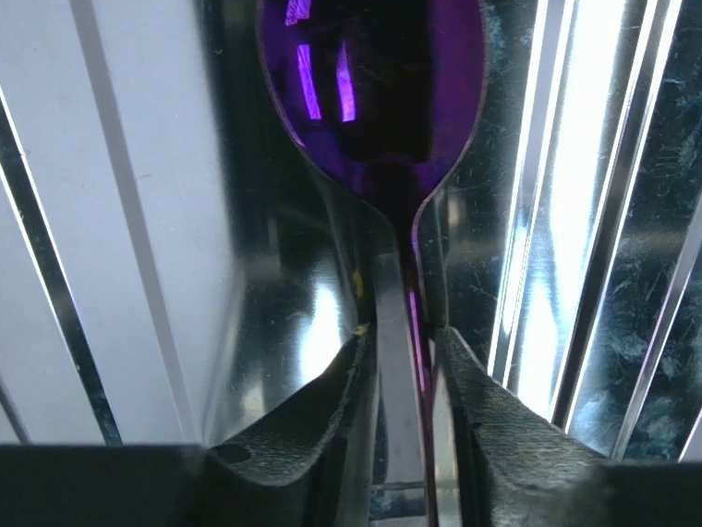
| real distance point (x=115, y=338) to point (x=235, y=348) | 0.028 m |
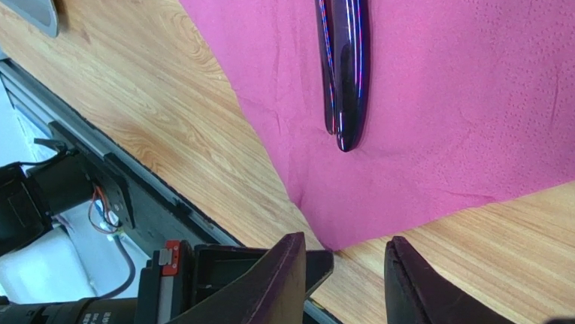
| real distance point (x=157, y=93) to point (x=512, y=140) | 0.297 m |
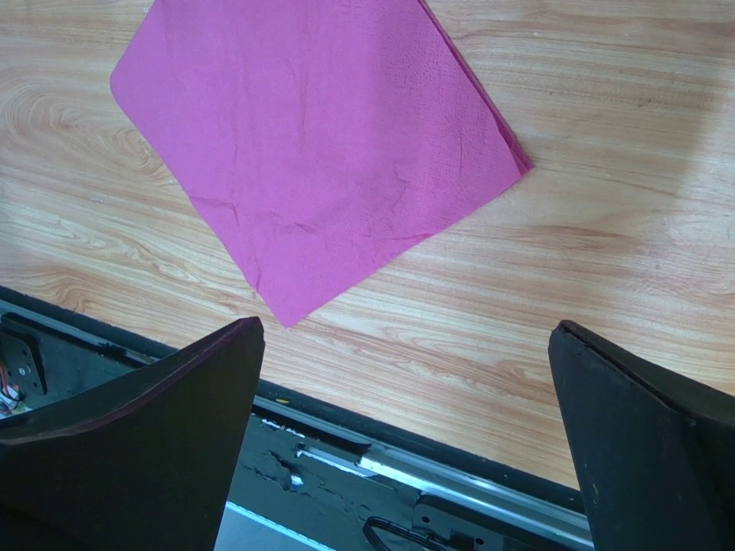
| real distance point (x=725, y=291) to point (x=448, y=431) | 0.184 m |
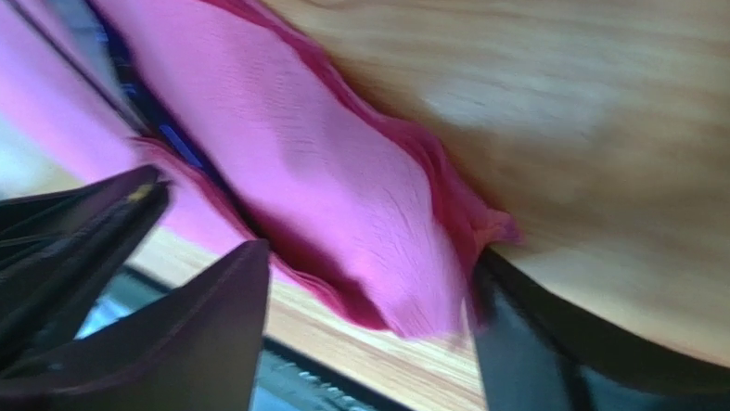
| real distance point (x=454, y=186) to point (x=164, y=161) | 0.114 m |
